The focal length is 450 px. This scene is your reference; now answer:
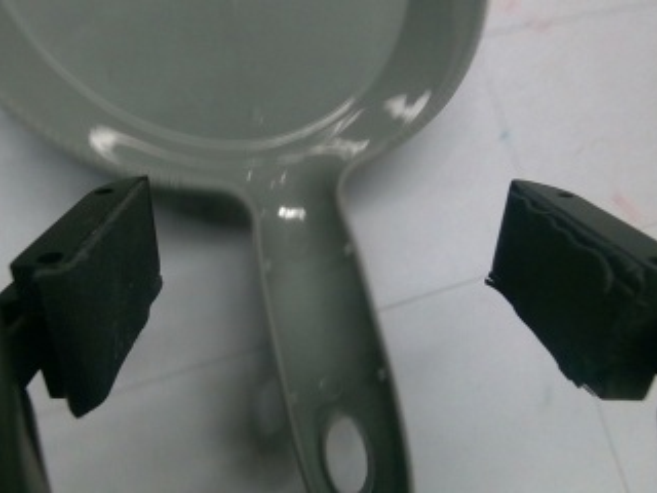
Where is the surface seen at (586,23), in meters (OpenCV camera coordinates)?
(0.109, -0.094, 0.195)

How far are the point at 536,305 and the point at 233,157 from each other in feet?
0.347

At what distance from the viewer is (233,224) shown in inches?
5.95

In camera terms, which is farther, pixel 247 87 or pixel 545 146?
pixel 545 146

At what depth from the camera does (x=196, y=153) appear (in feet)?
0.497

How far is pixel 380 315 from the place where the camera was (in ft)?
0.515

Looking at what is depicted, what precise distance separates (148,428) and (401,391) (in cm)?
8.3

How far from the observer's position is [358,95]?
0.168 meters

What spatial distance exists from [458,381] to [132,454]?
0.362 feet

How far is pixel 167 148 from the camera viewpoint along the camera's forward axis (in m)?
0.150

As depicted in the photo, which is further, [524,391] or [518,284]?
[524,391]

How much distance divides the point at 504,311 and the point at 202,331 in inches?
4.26

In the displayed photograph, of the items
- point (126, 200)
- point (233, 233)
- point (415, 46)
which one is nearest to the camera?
point (126, 200)

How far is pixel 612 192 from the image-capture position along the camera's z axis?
0.607ft

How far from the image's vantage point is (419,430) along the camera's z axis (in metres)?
0.154

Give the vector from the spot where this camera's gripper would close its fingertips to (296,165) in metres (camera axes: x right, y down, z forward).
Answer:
(-0.009, -0.023, 0.046)

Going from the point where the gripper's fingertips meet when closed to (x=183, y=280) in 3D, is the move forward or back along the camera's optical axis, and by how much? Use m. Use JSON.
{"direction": "forward", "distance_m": 0.037}

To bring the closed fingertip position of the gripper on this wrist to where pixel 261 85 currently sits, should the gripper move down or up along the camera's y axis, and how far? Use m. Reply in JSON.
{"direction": "up", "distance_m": 0.054}

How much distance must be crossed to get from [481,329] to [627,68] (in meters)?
0.131

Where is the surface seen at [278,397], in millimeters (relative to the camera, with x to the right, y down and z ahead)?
(-17, 50, 146)

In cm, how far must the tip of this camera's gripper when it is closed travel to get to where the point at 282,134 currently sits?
6.4

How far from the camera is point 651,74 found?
19.8cm

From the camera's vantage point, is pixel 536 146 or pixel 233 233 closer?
pixel 233 233

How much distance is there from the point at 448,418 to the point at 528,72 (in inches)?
5.45

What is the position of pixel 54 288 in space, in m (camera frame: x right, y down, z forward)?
(-0.041, 0.006, 0.064)

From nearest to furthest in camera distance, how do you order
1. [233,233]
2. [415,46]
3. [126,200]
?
[126,200], [233,233], [415,46]

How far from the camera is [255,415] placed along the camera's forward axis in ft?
0.470
